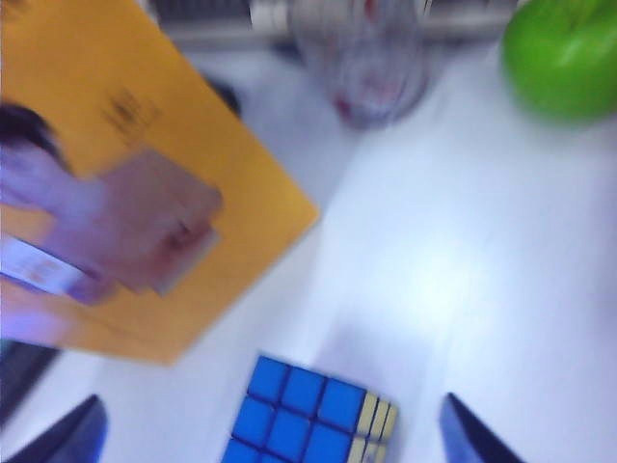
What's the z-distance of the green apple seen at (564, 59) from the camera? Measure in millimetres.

Close to 226 millimetres.

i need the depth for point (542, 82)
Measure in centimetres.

I'd say 24.2 centimetres.

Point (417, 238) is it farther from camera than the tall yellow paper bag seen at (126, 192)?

Yes.

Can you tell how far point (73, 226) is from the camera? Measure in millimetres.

Maybe 191 millimetres.

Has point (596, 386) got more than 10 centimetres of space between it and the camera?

Yes.

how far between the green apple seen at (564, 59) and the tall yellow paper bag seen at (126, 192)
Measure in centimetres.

Close to 22.7 centimetres.

